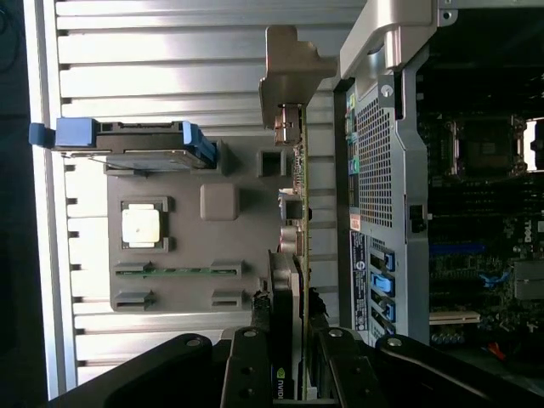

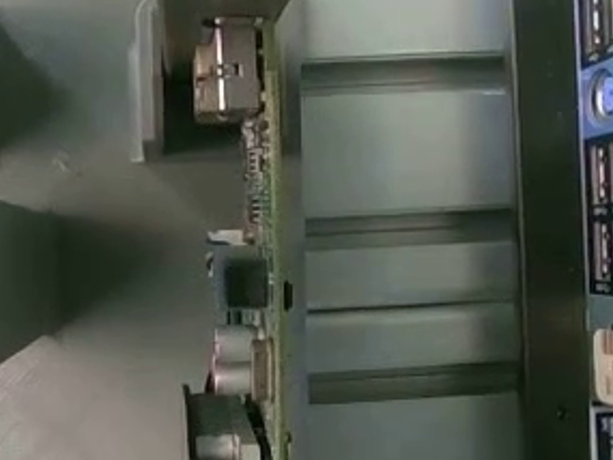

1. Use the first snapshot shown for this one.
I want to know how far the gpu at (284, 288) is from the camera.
Somewhere near 5.3 inches.
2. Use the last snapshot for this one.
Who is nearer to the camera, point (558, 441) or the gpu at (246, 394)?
Going with the gpu at (246, 394).
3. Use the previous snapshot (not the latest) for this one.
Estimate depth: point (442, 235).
The camera is 15.4 inches from point (442, 235).
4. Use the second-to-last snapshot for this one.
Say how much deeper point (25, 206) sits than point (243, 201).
33.2 inches, approximately.
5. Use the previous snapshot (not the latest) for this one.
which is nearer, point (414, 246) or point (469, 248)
Point (414, 246) is the nearer one.
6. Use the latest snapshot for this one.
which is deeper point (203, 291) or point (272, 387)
Point (203, 291) is deeper.
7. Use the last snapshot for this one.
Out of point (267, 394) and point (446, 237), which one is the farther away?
Point (446, 237), I'd say.
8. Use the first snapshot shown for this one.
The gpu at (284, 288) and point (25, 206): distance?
That's roughly 57.0 inches.
